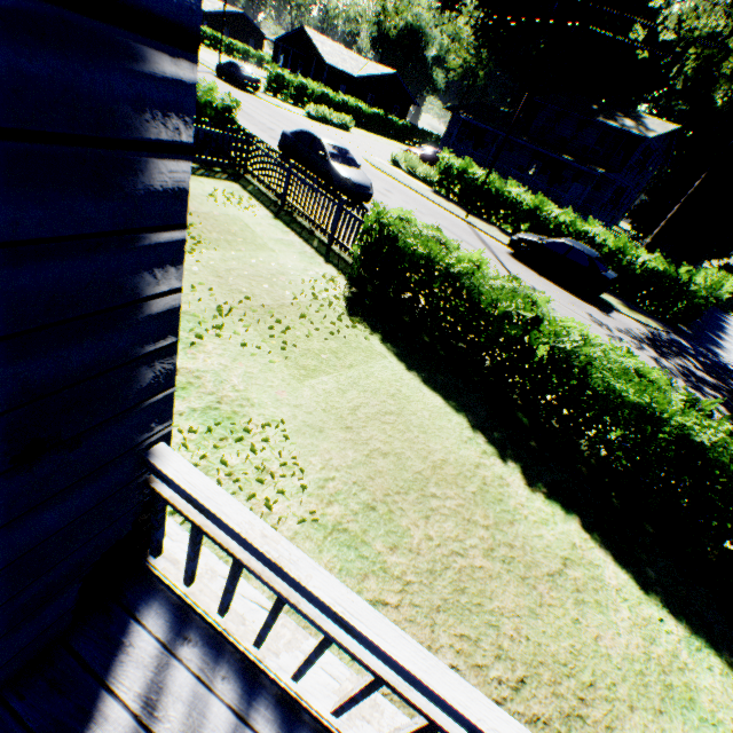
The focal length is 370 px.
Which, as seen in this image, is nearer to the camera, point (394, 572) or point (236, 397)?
point (394, 572)

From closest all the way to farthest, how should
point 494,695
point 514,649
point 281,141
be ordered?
1. point 494,695
2. point 514,649
3. point 281,141

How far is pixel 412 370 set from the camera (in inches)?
264

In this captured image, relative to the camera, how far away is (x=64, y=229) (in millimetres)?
862

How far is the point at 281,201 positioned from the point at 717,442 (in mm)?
11563

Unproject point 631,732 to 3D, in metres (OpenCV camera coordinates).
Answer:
(2.41, 3.32, 3.33)

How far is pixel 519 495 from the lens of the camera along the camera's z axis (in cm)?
518

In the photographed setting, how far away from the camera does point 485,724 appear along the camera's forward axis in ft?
4.23

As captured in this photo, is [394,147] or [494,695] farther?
[394,147]

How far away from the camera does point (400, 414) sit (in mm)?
5637

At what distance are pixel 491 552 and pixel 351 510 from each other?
1.75 meters

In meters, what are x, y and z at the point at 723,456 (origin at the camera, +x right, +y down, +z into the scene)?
(4.65, 1.17, 4.78)

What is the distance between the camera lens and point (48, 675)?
1.75m

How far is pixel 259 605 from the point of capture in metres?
2.19

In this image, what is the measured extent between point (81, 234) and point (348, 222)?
30.5 ft

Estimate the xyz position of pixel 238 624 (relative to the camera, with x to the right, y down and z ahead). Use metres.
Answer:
(-0.71, 1.44, 2.05)

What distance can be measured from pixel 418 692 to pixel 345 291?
734 cm

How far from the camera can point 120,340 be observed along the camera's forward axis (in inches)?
46.3

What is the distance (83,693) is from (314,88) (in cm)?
4726

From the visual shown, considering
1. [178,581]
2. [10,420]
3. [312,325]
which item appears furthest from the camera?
[312,325]

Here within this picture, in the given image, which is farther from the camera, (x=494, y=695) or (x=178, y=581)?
(x=494, y=695)

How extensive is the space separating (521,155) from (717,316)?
2383cm

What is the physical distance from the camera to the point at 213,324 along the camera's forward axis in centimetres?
561
